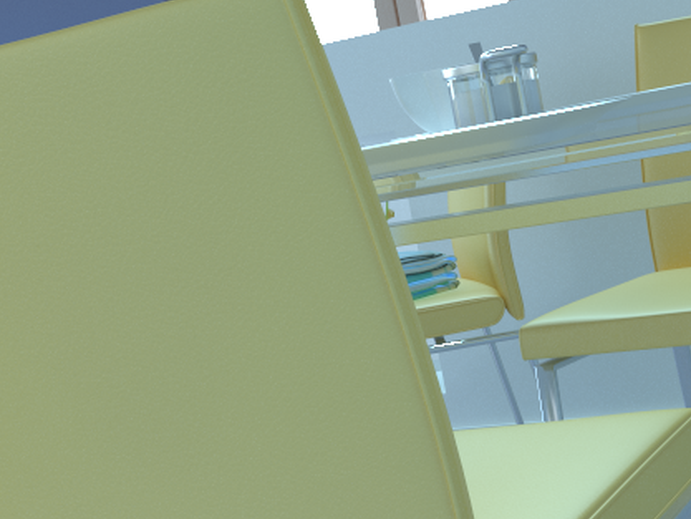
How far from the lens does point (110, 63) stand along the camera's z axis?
69 cm

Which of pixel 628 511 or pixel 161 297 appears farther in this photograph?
pixel 628 511

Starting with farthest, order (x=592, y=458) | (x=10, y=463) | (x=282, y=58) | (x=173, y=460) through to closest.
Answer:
(x=592, y=458) > (x=10, y=463) > (x=173, y=460) > (x=282, y=58)

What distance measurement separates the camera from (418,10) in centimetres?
510

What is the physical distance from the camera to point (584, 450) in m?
1.00

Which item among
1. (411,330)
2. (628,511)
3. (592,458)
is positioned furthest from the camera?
(592,458)

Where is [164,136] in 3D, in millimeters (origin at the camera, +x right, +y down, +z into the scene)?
(-84, -58, 703)

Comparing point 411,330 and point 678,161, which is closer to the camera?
point 411,330

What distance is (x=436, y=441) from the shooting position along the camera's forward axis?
72 cm

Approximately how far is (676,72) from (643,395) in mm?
762

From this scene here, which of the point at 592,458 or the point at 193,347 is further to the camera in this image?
the point at 592,458

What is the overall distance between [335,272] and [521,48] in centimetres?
60

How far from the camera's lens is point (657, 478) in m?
0.96

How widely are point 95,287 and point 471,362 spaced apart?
1.95m

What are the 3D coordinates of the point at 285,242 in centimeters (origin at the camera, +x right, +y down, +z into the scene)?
(-3, -1, 71)

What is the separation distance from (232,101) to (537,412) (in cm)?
200

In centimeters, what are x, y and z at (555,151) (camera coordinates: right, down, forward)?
(14, -7, 95)

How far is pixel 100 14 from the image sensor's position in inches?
226

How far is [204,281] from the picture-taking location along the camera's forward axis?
728mm

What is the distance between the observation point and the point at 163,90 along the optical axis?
693 mm

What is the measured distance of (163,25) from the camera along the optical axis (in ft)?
2.23

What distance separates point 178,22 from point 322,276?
14 cm

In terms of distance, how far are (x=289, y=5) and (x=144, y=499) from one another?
28cm
